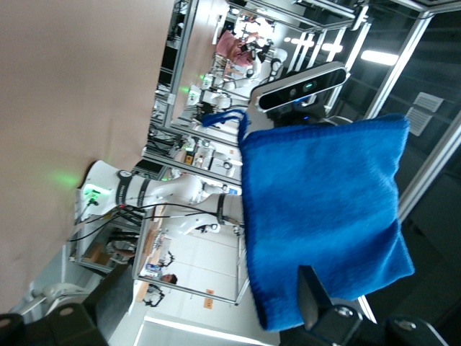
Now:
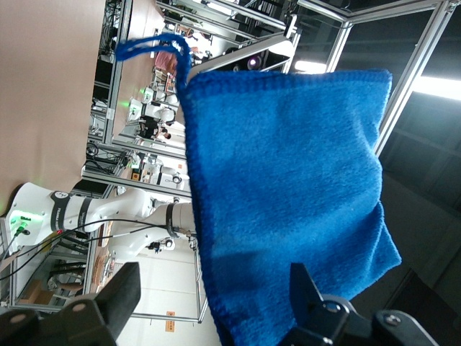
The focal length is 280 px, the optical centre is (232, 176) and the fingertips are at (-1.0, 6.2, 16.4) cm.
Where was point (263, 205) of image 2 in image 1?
[292, 219]
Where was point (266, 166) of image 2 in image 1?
[296, 191]
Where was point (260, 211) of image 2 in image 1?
[290, 223]
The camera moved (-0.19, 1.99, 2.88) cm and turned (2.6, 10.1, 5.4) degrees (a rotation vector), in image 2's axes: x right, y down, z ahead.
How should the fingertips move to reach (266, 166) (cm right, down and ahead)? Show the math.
Match in image 1: (296, 191)
Lens distortion: small
Without the rotation = (296, 191) rotated by (-2.6, -10.1, -5.4) degrees = (247, 200)
Parallax in y = 200 − 166 = 34 px
Pixels from centre = 200 − 176 = 24 px
Depth = (focal length × move down − pixels from centre × move ahead) ÷ parallax = (280 × 1.99 − 24 × 2.88) ÷ 34 = (557.2 − 69.12) ÷ 34 = 488.08 ÷ 34 = 14.4 cm
Right of the camera = (x − centre x) × depth ÷ focal length = (266 − 232) × 14.4 ÷ 280 = 1.7 cm
Down from the camera = (y − centre y) × depth ÷ focal length = (166 − 176) × 14.4 ÷ 280 = -0.5 cm
From the fingertips = (right, down, depth) − fingertips = (1.7, -0.5, 14.4) − (-1.0, 6.2, 16.4) = (2.7, -6.7, -2.0) cm
Would the fingertips close on that exact spot? no
